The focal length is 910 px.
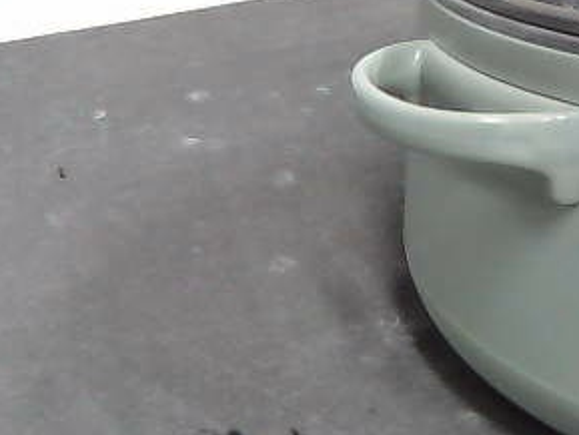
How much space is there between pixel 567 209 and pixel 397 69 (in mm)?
68

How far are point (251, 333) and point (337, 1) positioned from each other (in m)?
0.441

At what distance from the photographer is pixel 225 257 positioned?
41.7 cm

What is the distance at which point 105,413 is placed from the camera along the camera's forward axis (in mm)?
328

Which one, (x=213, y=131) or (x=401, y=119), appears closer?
(x=401, y=119)

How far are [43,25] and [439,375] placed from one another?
554mm

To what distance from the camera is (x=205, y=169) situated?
0.502 meters

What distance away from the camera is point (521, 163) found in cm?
23.0

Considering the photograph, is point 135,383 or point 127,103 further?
point 127,103

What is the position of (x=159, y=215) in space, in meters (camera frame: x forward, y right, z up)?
(0.459, -0.066, 0.001)

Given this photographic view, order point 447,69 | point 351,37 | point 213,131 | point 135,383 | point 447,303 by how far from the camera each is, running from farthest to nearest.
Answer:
point 351,37, point 213,131, point 135,383, point 447,303, point 447,69

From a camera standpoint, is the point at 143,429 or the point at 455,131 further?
the point at 143,429

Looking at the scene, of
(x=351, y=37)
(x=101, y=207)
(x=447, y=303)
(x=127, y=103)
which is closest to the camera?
(x=447, y=303)

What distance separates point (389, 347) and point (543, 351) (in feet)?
0.304

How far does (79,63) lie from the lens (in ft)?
2.262

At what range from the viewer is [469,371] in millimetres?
332

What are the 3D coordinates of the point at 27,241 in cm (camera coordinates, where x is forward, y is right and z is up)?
(44.9, -13.2, -1.2)

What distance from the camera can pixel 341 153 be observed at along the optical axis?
0.501m

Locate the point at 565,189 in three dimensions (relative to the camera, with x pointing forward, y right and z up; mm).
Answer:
(232, 68, 7)

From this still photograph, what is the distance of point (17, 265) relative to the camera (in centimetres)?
42.9

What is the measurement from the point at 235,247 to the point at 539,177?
8.21 inches

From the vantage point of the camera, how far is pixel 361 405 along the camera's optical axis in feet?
1.054

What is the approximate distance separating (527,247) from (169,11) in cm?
58.9
